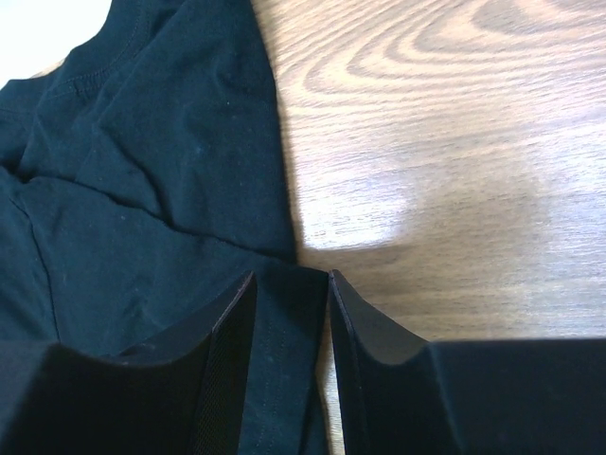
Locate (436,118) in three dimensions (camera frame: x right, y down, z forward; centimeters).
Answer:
(4.8, -4.0, 13.6)

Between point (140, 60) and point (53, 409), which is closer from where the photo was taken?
point (53, 409)

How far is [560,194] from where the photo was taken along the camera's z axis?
4.77 inches

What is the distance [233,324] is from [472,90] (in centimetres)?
11.2

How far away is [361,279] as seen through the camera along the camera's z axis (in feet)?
0.506

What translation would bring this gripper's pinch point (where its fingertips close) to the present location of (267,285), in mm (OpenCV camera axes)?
(-11, 5, 16)

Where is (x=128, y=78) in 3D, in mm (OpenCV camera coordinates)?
(-89, -76, 184)

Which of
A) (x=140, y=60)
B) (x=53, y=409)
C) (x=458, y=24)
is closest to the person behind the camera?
(x=53, y=409)

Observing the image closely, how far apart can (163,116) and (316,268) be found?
10.7 cm

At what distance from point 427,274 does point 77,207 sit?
0.652 feet

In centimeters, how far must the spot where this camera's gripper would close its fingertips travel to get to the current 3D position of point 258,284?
2.3

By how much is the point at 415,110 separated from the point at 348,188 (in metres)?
0.039

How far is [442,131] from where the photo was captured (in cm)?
13.5

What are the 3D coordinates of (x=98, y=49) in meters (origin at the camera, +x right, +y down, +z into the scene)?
(-0.113, -0.098, 0.200)

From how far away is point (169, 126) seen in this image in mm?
183

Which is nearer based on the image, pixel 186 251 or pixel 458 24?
pixel 458 24

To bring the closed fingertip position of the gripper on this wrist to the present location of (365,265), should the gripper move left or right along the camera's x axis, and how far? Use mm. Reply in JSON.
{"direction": "right", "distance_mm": 30}

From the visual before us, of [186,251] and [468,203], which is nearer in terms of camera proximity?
[468,203]

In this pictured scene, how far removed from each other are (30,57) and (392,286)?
263 millimetres

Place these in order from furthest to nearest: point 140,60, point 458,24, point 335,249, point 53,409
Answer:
point 140,60 > point 335,249 > point 458,24 > point 53,409

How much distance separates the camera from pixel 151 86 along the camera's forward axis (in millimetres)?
179

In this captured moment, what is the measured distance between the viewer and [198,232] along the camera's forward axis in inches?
7.11

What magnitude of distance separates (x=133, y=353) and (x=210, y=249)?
0.350 ft

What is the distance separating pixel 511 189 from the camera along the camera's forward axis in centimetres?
12.7

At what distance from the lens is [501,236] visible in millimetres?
130

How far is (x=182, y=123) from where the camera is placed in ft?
0.583

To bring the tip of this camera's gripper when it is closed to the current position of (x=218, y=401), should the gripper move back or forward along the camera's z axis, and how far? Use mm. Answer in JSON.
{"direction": "back", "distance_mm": 63}
